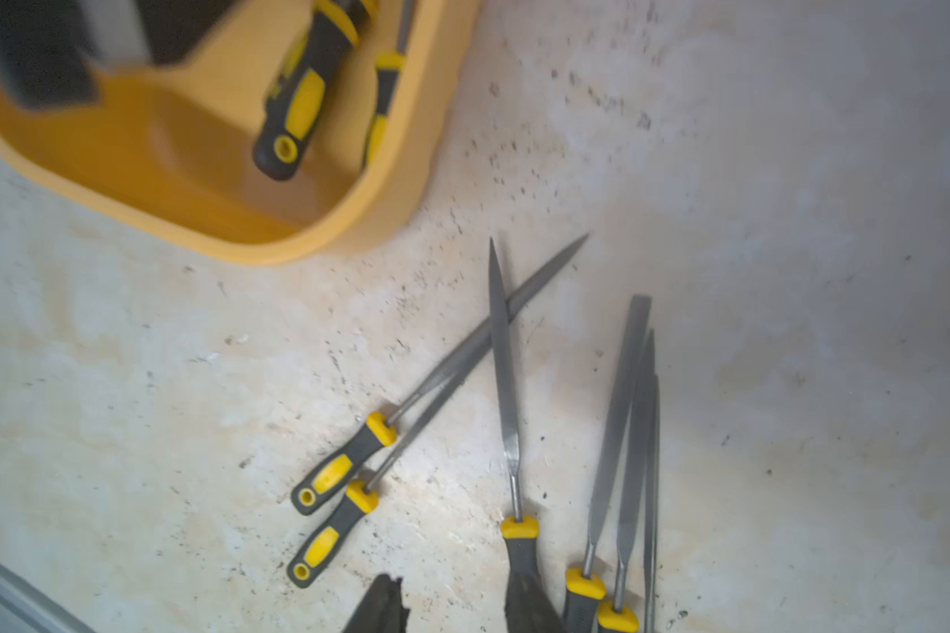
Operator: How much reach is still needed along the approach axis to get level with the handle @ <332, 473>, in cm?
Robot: 7.7 cm
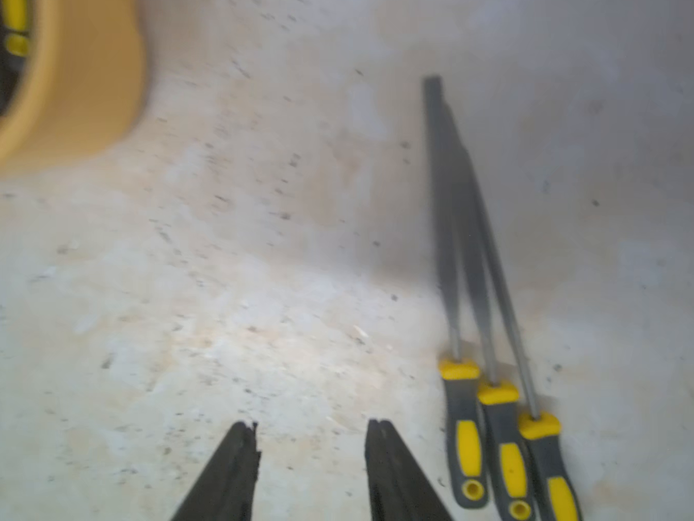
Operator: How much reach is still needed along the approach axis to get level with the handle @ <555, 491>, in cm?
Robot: 2.5 cm
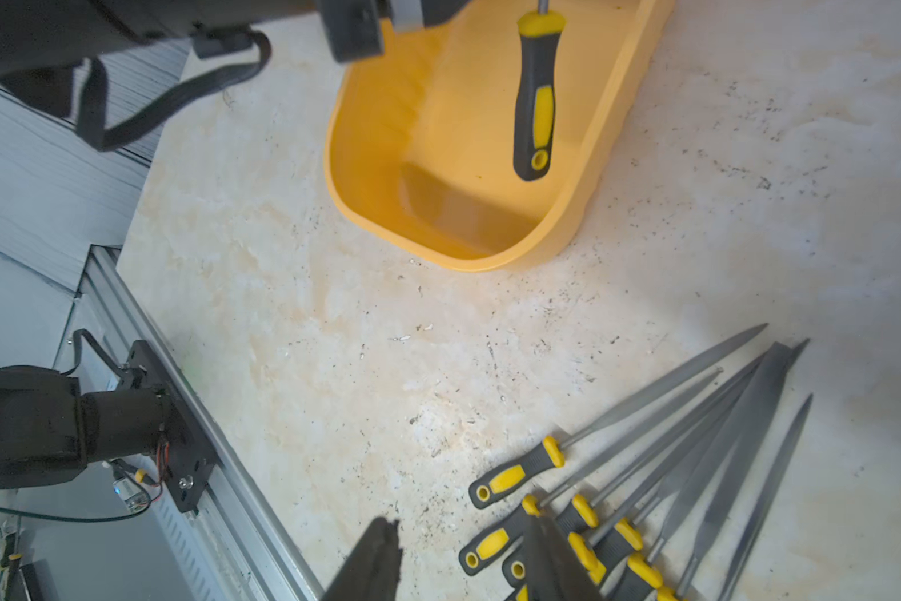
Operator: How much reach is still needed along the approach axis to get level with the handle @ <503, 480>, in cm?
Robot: 9.6 cm
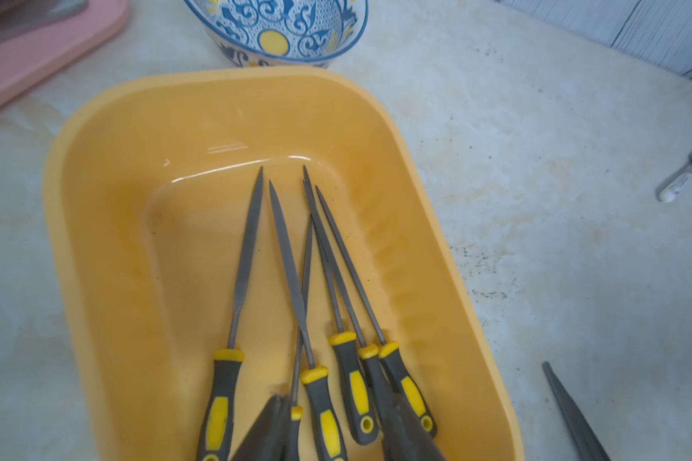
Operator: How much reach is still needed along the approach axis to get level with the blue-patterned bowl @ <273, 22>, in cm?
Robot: 20.3 cm
